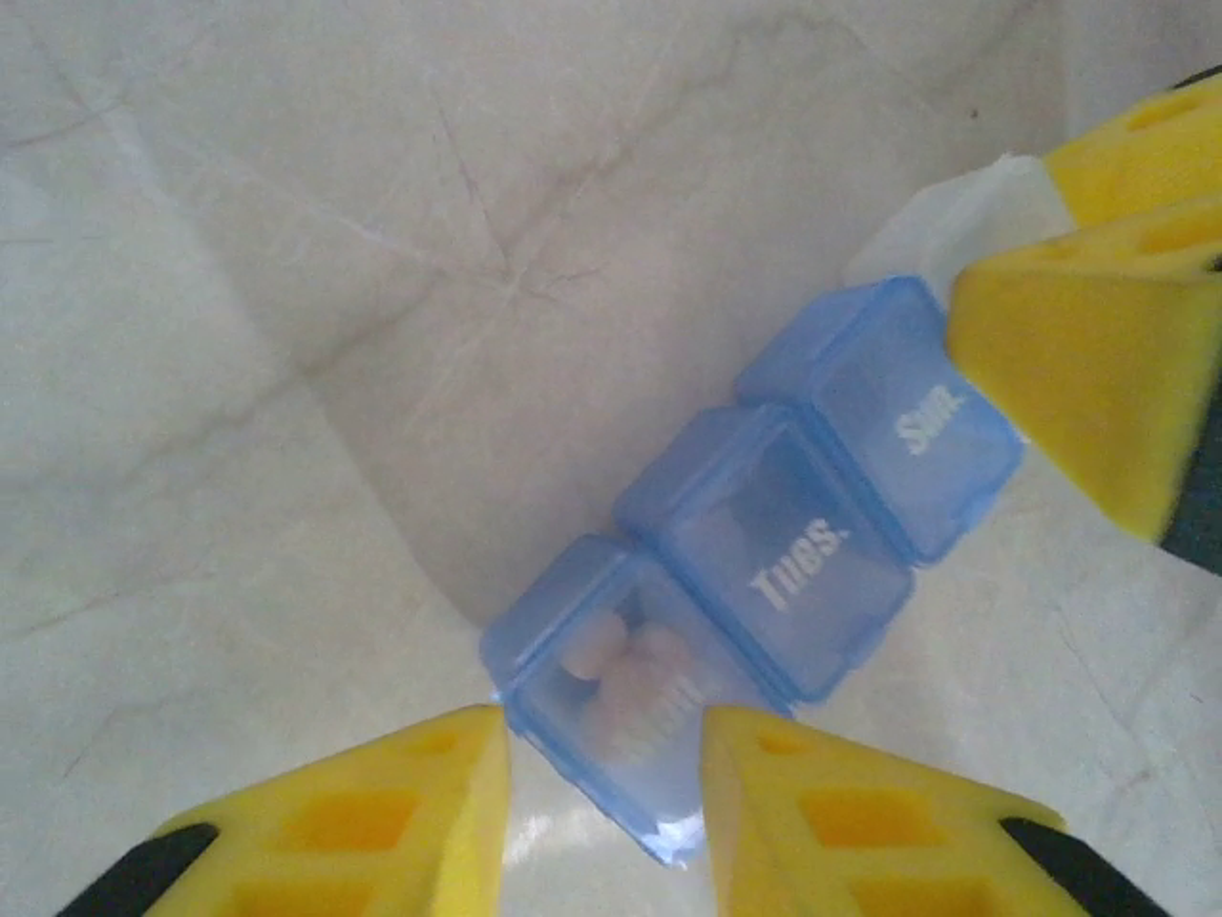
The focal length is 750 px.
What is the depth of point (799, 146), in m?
0.125
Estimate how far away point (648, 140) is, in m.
0.115
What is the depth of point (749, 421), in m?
0.103
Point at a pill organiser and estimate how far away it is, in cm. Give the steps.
Pixel: (923, 449)
Opposite edges: (803, 314), (994, 499)
Apparent size = √((994 − 803)² + (499 − 314)²) = 266 px
Actual size ≈ 4.0 cm
Depth = focal length × actual size ÷ apparent size = 750 × 4.0 ÷ 266 = 11.3 cm
